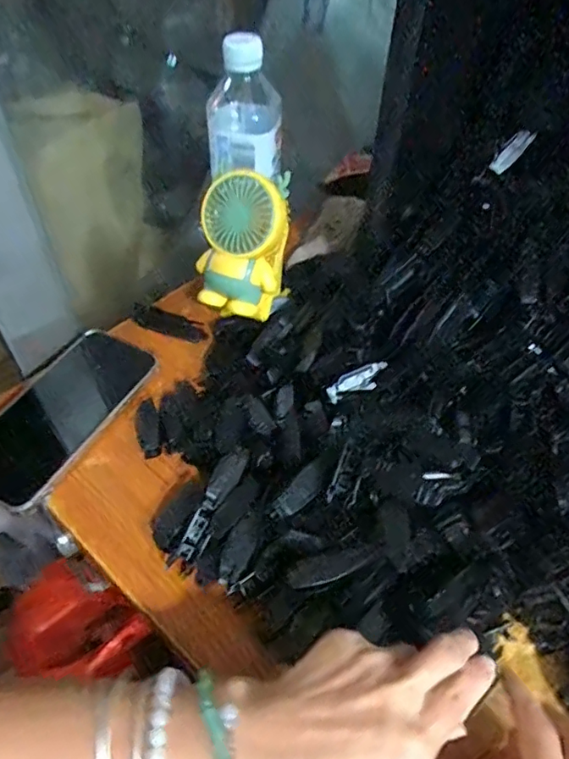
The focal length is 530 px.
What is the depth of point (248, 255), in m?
0.410
